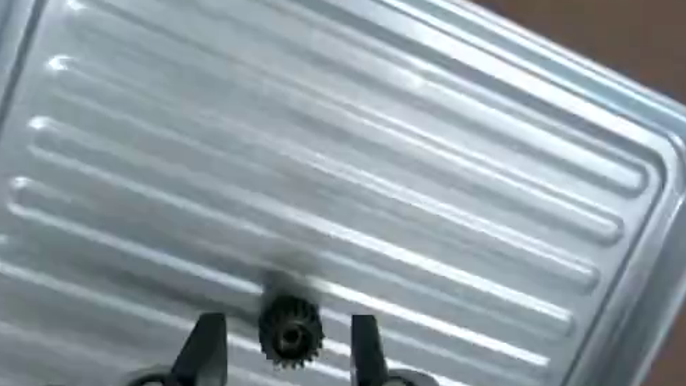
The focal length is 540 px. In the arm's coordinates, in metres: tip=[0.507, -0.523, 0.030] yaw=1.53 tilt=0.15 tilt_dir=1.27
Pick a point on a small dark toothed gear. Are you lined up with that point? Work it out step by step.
Small dark toothed gear: at (290, 326)
Where the gripper would land: (284, 309)
Gap right in the image ≈ 0.002 m
Gap up in the image ≈ -0.005 m
Image right, in the arm's axes = (cos(yaw), sin(yaw)) = (cos(1.53), sin(1.53)) = (0.041, 0.999)
Image up, in the arm's axes = (-sin(yaw), cos(yaw)) = (-0.999, 0.041)
Move = gap right × image right + gap up × image up = 0.002 × (0.041, 0.999) + (-0.005) × (-0.999, 0.041) = (0.005, 0.002) m
Goal = tip + move = (0.507, -0.523) + (0.005, 0.002) = (0.512, -0.521) m
Length of the move = √(0.005² + 0.002²) = 0.005 m
Lined up (within 0.02 m)? 0.005 < 0.02, so yes
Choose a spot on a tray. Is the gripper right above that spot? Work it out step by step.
Tray: at (187, 102)
Where the gripper would land: (284, 309)
Gap right in the image ≈ -0.029 m
Gap up in the image ≈ 0.068 m
Image right, in the arm's axes = (cos(yaw), sin(yaw)) = (cos(1.53), sin(1.53)) = (0.041, 0.999)
Image up, in the arm's axes = (-sin(yaw), cos(yaw)) = (-0.999, 0.041)
Move = gap right × image right + gap up × image up = -0.029 × (0.041, 0.999) + 0.068 × (-0.999, 0.041) = (-0.069, -0.026) m
Goal = tip + move = (0.507, -0.523) + (-0.069, -0.026) = (0.438, -0.549) m
Length of the move = √((-0.069)² + (-0.026)²) = 0.074 m
Lined up (within 0.02 m)? 0.074 ≥ 0.02, so no
